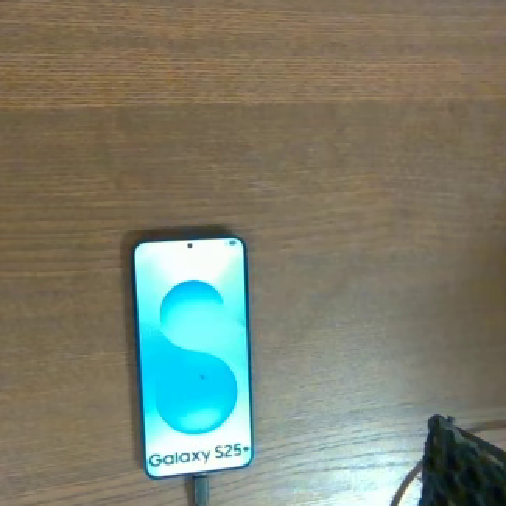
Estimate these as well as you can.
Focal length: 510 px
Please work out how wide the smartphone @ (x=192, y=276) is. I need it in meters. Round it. Roughly 0.07 m.
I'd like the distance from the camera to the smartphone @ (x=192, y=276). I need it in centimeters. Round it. Close to 33 cm.
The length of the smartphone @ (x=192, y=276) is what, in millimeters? Somewhere around 156 mm.
